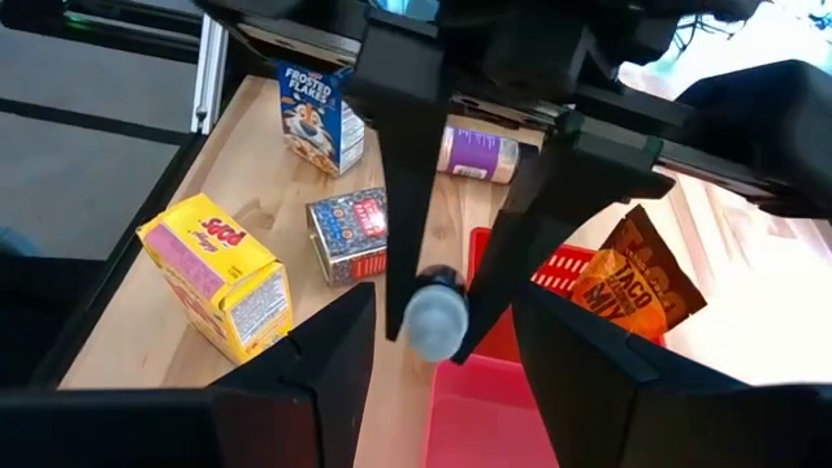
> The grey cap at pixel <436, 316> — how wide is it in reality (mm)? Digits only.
18
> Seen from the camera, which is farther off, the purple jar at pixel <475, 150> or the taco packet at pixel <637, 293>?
purple jar
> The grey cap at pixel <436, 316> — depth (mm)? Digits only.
112
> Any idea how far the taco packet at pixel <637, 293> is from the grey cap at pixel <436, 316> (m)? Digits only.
0.249
